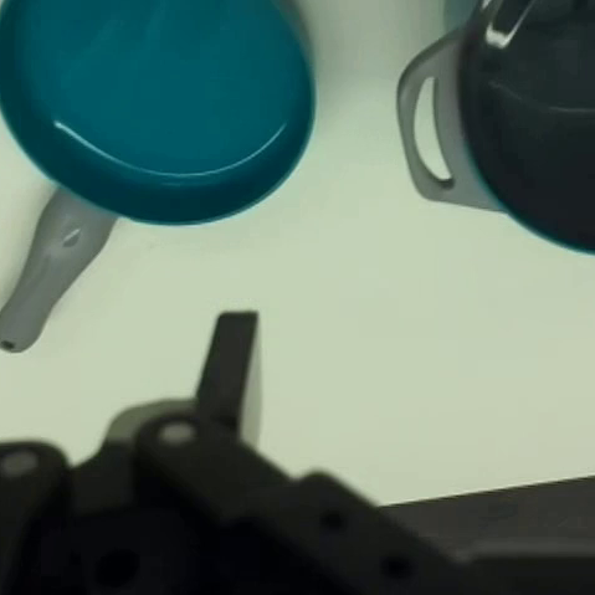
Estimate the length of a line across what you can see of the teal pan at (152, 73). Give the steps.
Actual size ≈ 11.0 cm
Edges: (14, 137), (310, 134)
Apparent size = sqrt((310 - 14)^2 + (137 - 134)^2) = 296 px
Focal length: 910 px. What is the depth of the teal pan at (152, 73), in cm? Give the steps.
Depth = focal length * actual size / apparent size = 910 * 11.0 / 296 = 33.8 cm
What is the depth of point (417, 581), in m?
0.083
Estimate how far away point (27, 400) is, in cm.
44.9
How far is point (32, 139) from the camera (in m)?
0.342
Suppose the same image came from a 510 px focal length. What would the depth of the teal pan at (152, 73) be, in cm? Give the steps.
Depth = focal length * actual size / apparent size = 510 * 11.0 / 296 = 19.0 cm
